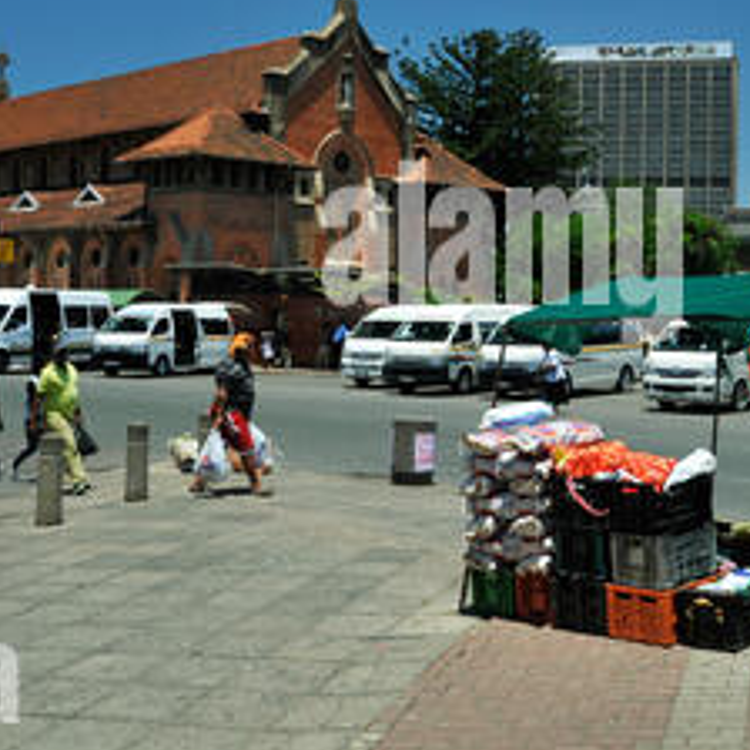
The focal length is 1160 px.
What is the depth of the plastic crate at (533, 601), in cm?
794.5
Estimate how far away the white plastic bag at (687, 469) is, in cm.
744.5
